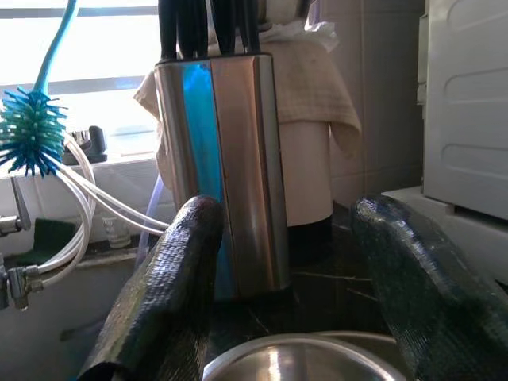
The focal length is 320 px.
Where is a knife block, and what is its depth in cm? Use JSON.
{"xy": [223, 167], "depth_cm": 29.1}
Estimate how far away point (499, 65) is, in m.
0.332
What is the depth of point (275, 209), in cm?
31.1
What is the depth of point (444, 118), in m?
0.405
